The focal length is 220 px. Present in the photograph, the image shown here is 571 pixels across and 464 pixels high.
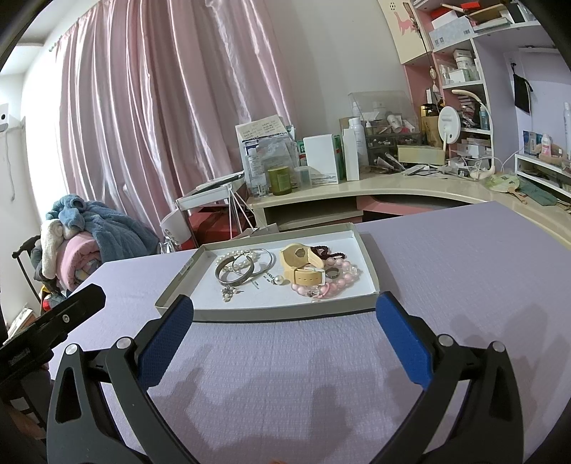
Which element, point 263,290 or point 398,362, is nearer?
point 398,362

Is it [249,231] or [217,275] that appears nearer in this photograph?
[217,275]

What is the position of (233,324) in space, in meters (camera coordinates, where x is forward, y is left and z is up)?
(0.249, 0.063, -0.113)

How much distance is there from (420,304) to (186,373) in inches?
10.74

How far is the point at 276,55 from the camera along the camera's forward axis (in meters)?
0.780

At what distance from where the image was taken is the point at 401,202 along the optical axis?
0.657 m

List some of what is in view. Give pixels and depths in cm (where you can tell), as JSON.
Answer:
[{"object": "pink bead bracelet", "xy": [332, 284]}, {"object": "pearl bracelet", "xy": [233, 253]}, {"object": "beige watch", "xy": [301, 263]}, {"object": "shallow grey box lid", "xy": [367, 261], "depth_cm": 27.9}, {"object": "cluttered desk", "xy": [374, 186], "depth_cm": 69.8}]

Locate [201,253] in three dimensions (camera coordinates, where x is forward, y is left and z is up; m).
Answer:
(0.421, 0.168, -0.042)

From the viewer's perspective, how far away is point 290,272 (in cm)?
27.6

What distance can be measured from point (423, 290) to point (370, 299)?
0.081 m

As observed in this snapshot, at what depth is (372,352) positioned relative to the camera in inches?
6.89

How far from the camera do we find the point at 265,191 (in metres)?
0.779

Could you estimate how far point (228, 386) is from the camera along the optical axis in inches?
6.69

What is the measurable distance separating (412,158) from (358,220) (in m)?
0.382

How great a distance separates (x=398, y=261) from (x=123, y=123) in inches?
55.27

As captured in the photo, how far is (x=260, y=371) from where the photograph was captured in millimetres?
183

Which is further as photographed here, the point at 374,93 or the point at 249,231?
the point at 374,93

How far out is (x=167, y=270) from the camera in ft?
1.367
